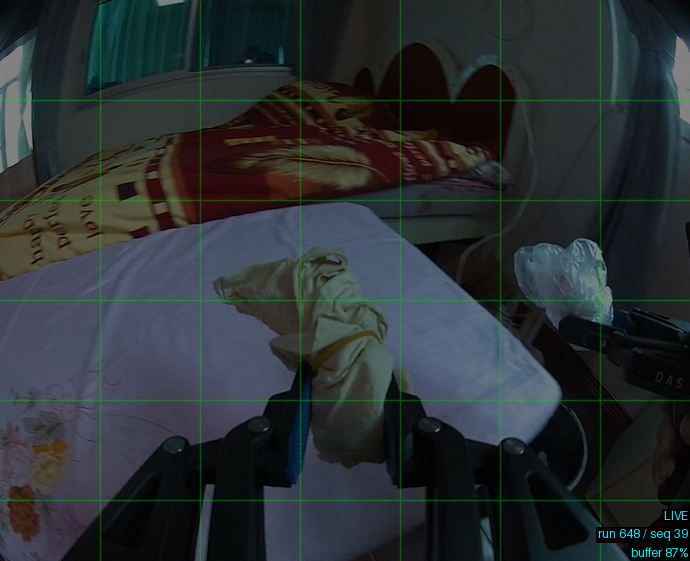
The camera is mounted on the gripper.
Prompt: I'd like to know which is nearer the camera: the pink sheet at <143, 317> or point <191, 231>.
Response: the pink sheet at <143, 317>

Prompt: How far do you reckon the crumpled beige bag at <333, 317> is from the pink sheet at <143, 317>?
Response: 0.286 m

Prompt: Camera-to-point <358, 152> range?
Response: 0.652 m

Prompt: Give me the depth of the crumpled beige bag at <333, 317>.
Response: 0.114 m

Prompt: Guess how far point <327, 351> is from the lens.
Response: 0.104 m

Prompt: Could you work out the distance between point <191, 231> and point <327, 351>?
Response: 0.458 m

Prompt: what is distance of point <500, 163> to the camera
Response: 0.891 m

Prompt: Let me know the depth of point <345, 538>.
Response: 0.128 m

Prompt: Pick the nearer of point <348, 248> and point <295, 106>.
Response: point <348, 248>

